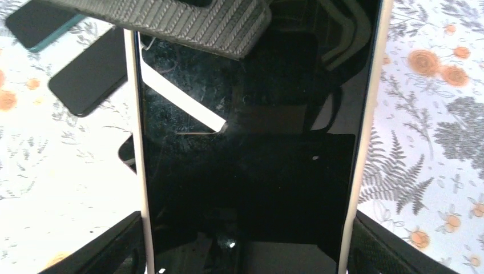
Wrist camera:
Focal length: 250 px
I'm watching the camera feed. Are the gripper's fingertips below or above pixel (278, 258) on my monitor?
In the picture, the gripper's fingertips are above pixel (278, 258).

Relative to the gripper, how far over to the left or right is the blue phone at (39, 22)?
Roughly 11.2 in left for the blue phone at (39, 22).

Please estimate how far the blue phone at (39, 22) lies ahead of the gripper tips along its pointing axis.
Estimated 11.3 in.

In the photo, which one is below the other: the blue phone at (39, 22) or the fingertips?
In the photo, the fingertips are below the blue phone at (39, 22).

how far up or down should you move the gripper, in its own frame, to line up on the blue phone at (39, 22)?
The TCP, moving up or down in gripper coordinates to center on the blue phone at (39, 22), needs to go 2.9 in up.

